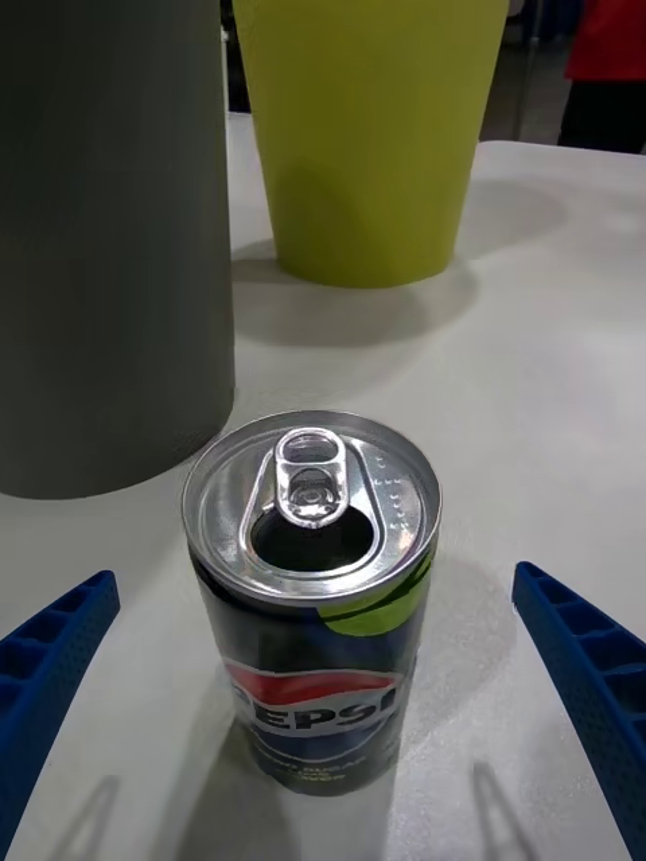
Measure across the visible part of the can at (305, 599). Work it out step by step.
Physical span ≈ 4.7 cm
Endpoints: (199, 580), (421, 620)
Apparent span = √((421 - 199)² + (620 - 580)²) = 226 px
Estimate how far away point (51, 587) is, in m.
0.213
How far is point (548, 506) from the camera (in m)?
0.237
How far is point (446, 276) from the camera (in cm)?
43.0
